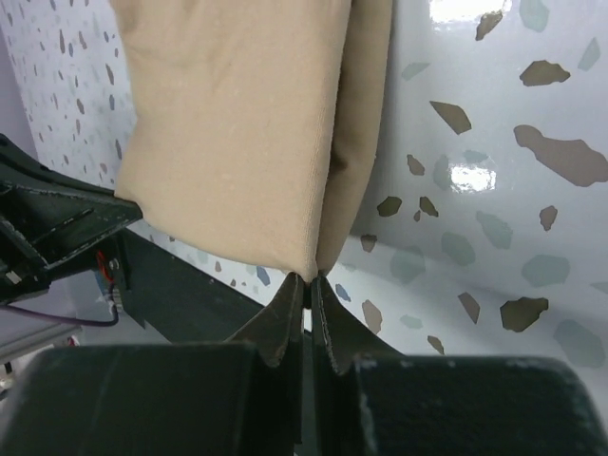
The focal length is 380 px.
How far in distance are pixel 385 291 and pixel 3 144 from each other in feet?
0.998

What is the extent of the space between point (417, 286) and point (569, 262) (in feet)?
0.202

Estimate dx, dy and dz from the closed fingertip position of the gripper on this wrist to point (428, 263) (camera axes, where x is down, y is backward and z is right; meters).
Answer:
(-0.005, -0.014, 0.053)

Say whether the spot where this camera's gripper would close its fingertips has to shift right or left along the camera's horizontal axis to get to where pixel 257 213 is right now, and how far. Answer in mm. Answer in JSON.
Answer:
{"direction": "left", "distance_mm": 27}

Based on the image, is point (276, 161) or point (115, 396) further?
point (276, 161)

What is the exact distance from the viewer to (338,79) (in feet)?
0.506

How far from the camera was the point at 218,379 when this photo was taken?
0.104 feet

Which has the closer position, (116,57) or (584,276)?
(584,276)

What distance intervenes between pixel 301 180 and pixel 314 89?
0.040 meters

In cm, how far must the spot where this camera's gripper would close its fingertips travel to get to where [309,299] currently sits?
2.4

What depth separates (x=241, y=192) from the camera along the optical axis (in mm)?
207

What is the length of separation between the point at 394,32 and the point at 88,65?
1.143ft

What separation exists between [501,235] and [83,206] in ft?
0.933

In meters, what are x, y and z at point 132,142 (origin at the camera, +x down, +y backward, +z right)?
(-0.071, -0.288, -0.139)

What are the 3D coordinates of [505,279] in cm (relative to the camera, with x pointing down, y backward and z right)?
(1.8, -14.2, 7.4)

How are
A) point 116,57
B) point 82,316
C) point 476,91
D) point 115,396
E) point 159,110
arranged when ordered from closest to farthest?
point 115,396 < point 476,91 < point 159,110 < point 116,57 < point 82,316

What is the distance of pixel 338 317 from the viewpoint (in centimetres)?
9.5

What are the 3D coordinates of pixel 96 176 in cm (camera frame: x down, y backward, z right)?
(-6.9, -44.5, -25.8)

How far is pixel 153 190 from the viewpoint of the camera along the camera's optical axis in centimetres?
26.9

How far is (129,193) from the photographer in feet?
0.949

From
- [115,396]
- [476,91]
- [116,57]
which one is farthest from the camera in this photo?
[116,57]

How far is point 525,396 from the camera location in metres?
0.031

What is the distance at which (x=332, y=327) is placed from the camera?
0.291 ft

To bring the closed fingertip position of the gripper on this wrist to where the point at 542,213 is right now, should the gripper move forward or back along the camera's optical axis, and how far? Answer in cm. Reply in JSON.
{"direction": "back", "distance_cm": 2.3}

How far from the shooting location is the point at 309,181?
16.7cm

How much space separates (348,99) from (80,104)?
1.275 ft

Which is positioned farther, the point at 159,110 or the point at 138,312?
the point at 138,312
